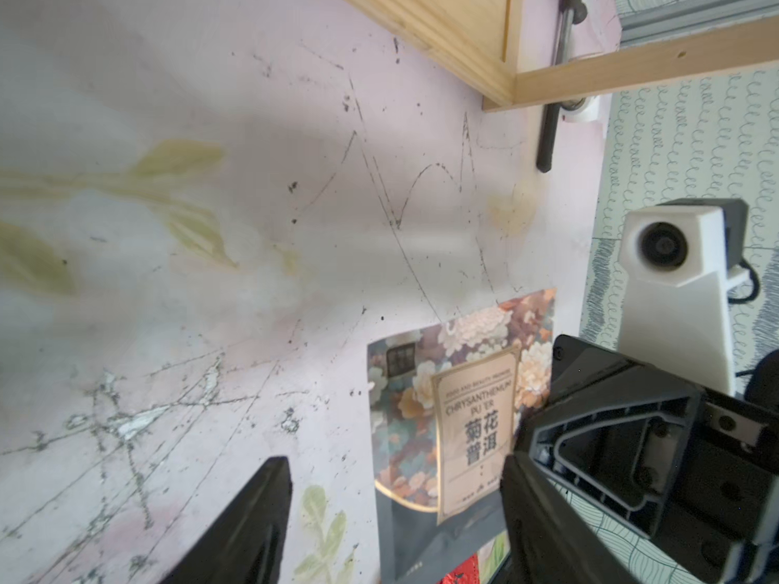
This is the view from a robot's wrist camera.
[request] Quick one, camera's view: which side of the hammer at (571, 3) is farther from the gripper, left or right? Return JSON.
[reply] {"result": "right"}
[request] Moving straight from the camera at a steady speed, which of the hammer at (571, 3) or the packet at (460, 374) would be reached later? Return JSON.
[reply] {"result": "the hammer"}
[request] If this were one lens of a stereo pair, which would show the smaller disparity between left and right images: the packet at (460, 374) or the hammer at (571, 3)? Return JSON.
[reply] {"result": "the hammer"}
